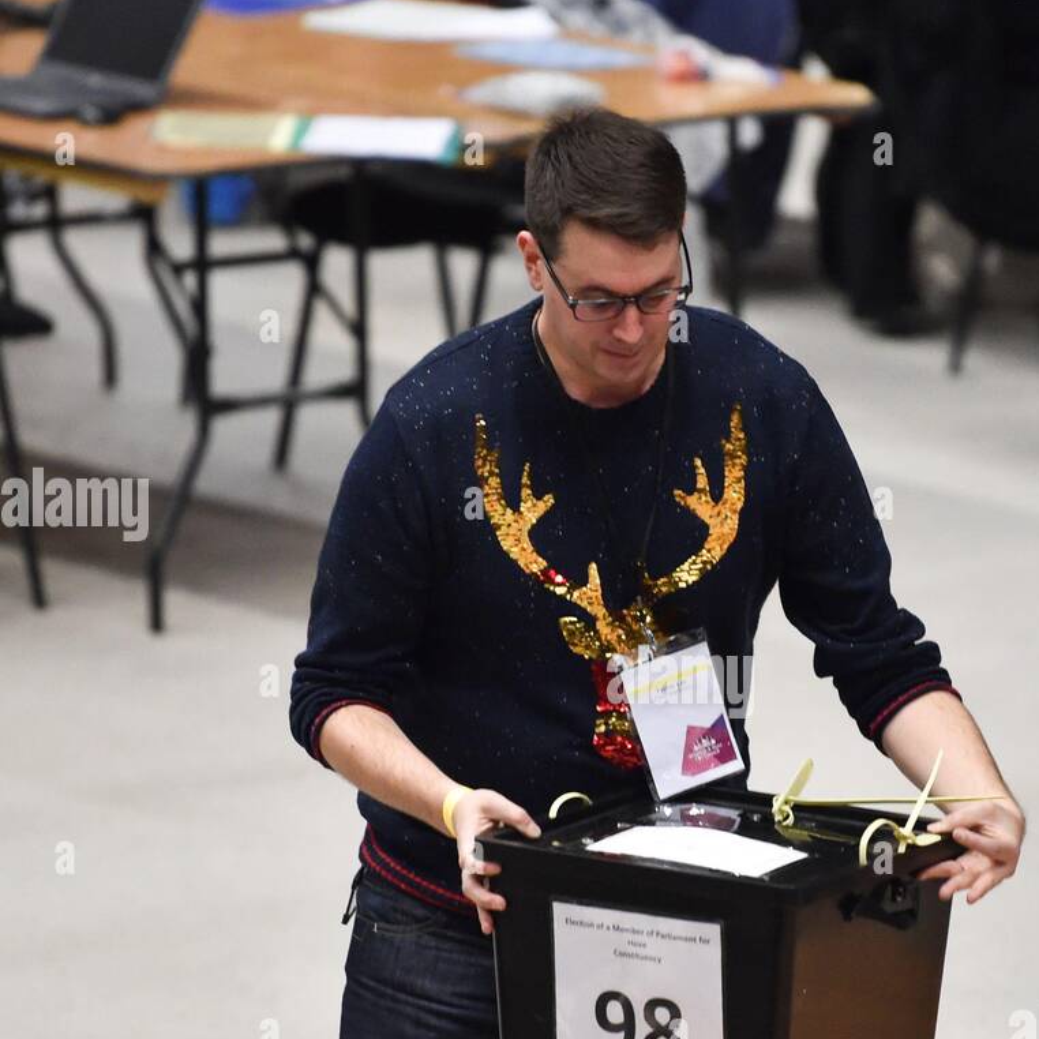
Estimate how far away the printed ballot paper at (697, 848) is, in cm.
426.2
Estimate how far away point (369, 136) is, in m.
10.523
